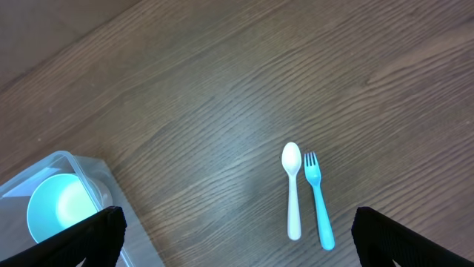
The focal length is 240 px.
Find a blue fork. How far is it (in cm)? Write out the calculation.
Pixel: (312, 166)
Opposite edges: (308, 152), (330, 249)
Apparent size = √((330 - 308)² + (249 - 152)²) = 99 px
Real size ≈ 15.7 cm
Distance from the camera = focal length · real size / apparent size = 240 · 15.7 / 99 = 38.1 cm
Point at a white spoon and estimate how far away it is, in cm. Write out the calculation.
Pixel: (292, 155)
Opposite edges: (291, 142), (291, 239)
Apparent size = 239 - 142 = 97 px
Real size ≈ 15.8 cm
Distance from the camera = focal length · real size / apparent size = 240 · 15.8 / 97 = 39.1 cm
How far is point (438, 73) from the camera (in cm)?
40.7
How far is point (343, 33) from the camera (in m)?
0.434
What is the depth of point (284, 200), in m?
0.409
